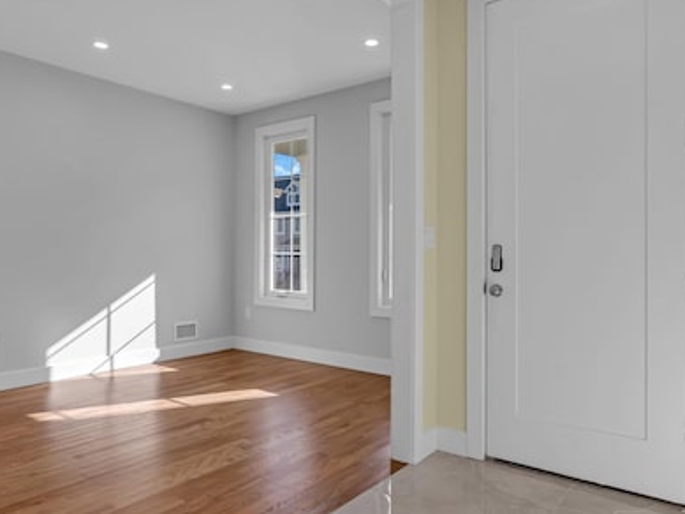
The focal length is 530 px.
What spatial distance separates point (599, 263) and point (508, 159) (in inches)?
25.7

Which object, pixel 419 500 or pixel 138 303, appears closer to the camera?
pixel 419 500

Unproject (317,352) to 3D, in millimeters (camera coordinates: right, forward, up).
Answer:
(-243, 5313, -954)

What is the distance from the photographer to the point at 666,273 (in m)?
2.23

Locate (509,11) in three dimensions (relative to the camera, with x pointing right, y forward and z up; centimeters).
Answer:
(83, 261, 121)

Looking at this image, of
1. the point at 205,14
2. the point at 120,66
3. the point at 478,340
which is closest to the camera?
the point at 478,340

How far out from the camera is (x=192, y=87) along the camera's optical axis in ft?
16.5

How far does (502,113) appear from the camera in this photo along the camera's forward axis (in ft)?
8.60

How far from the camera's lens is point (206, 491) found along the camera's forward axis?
241 centimetres

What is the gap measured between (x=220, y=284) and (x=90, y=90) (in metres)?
2.33

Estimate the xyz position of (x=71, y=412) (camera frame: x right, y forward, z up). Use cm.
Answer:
(-184, 363, -106)

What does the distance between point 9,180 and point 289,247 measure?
261 centimetres

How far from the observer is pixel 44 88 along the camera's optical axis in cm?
442

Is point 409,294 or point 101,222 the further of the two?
point 101,222

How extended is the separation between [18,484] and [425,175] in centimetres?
247

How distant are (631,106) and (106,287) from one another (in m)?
4.40

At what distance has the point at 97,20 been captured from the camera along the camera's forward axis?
3570mm

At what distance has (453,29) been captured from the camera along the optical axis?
2.81m

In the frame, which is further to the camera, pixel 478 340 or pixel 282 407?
pixel 282 407

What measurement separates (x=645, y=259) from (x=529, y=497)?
1.14 meters

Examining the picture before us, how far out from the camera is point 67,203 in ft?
15.1

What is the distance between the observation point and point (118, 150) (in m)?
4.96

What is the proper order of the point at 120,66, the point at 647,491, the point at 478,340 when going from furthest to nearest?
the point at 120,66
the point at 478,340
the point at 647,491
